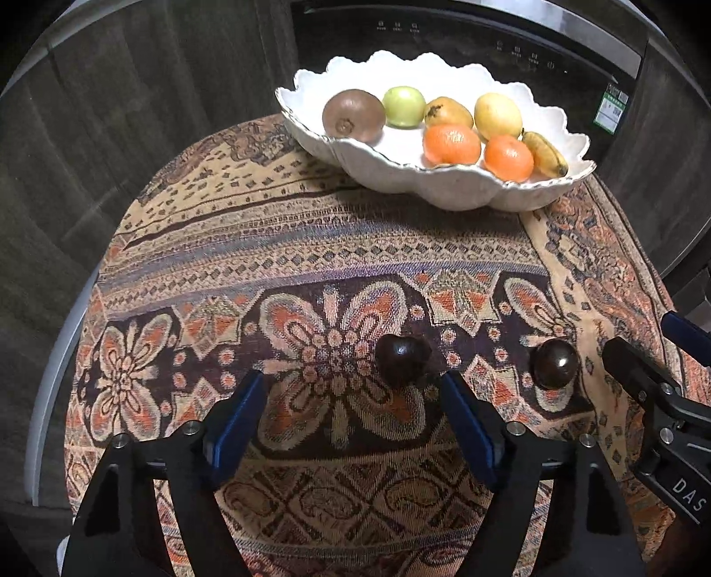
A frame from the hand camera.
the kiwi at pixel (353,116) z distance from camera: 18.9 cm.
the patterned cloth at pixel (338,231) distance from viewpoint: 18.5 cm.
real distance the white scalloped bowl at pixel (445,187) to the kiwi at pixel (353,116): 11.9 cm.
distance between the mango at pixel (447,113) and the yellow round fruit at pixel (498,116): 5.9 cm.
nearer the camera, the mango at pixel (447,113) or the white scalloped bowl at pixel (445,187): The white scalloped bowl.
